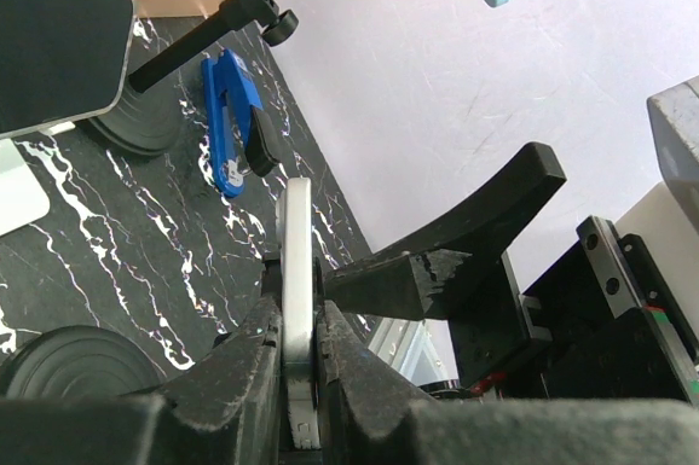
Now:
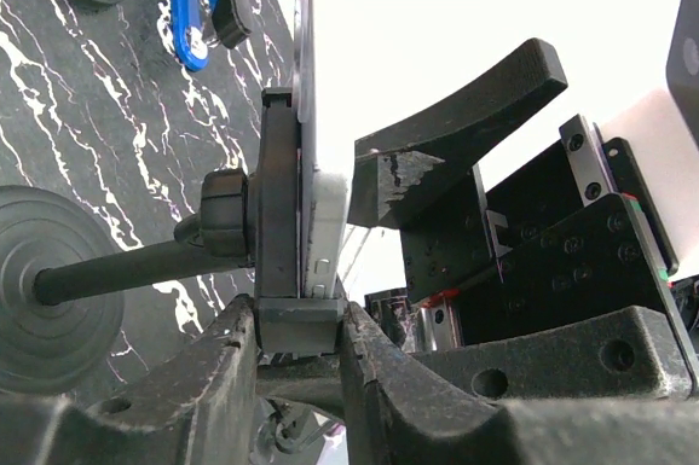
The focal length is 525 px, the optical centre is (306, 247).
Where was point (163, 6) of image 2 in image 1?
[203, 146]
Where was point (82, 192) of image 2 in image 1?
[139, 320]
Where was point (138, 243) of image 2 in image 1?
[189, 360]
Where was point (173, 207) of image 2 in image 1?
[219, 322]
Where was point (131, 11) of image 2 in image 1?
[176, 156]
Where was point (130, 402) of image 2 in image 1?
on the gripper
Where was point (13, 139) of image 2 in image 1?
[82, 282]
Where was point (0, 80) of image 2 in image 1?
[72, 234]
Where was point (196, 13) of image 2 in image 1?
[231, 147]
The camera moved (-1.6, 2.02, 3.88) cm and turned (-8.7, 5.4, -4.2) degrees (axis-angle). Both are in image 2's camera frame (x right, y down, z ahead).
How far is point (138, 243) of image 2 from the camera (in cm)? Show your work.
Match in image 1: (189, 360)
Lens distortion: small
Corrected for the turn = (189, 360) rotated by (8.7, -5.4, 4.2) degrees = (133, 270)
Disparity in y = 270 - 243 = 27 px
Pixels from centre = 270 - 247 = 23 px
Depth = (focal length · move down - pixels from centre · move ahead) / disparity = (525 · 2.02 - 23 · 3.88) / 27 = (1060.5 - 89.24) / 27 = 971.26 / 27 = 36.0 cm
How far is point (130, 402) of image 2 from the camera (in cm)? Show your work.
Match in image 1: it moves with the camera, so can't triangulate
Estimated depth ≈ 7.5 cm
